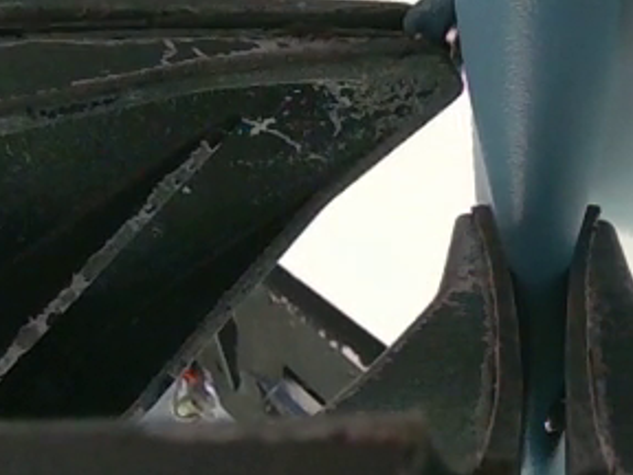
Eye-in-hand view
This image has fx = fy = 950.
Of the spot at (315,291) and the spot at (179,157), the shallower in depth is the spot at (179,157).
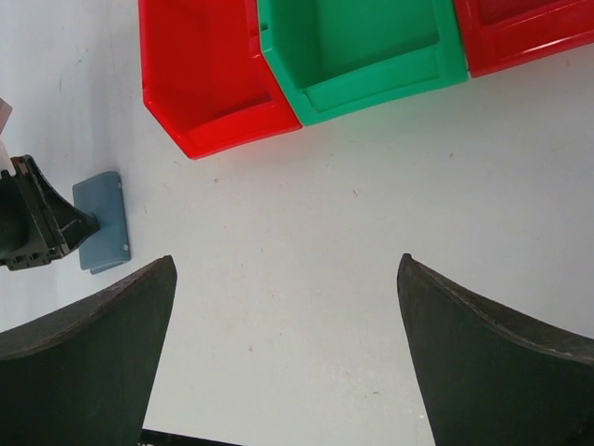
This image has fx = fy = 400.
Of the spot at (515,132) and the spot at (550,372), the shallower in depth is the spot at (550,372).
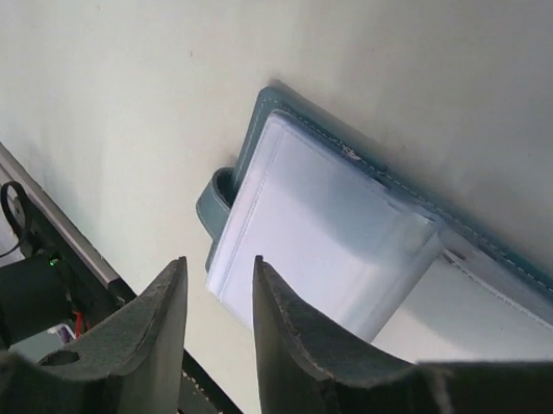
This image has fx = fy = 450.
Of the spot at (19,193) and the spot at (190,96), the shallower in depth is the spot at (190,96).
